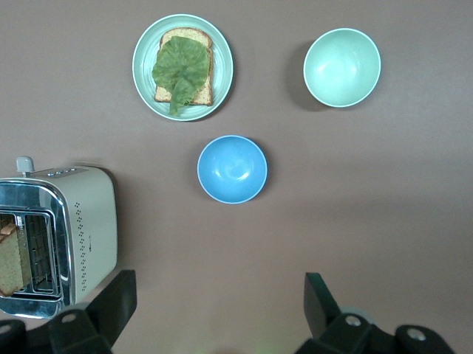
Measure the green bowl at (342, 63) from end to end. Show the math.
Real size ≈ 13.6 cm
Edge pixels: (341, 28), (341, 107)
Apparent size = 107 - 28 = 79 px
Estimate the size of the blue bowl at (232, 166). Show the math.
Real size ≈ 13.7 cm
Edge pixels: (197, 169), (267, 169)
Apparent size = 267 - 197 = 70 px
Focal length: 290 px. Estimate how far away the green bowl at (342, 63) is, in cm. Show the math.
Depth = focal length * real size / apparent size = 290 * 13.6 / 79 = 49.9 cm
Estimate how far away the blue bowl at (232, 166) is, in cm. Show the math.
Depth = focal length * real size / apparent size = 290 * 13.7 / 70 = 56.8 cm
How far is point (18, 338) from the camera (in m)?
0.10
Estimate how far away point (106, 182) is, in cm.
59.7
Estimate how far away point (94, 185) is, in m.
0.55
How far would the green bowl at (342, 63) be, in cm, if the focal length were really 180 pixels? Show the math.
Depth = focal length * real size / apparent size = 180 * 13.6 / 79 = 31.0 cm
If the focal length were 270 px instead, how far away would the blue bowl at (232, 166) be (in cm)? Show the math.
Depth = focal length * real size / apparent size = 270 * 13.7 / 70 = 52.8 cm
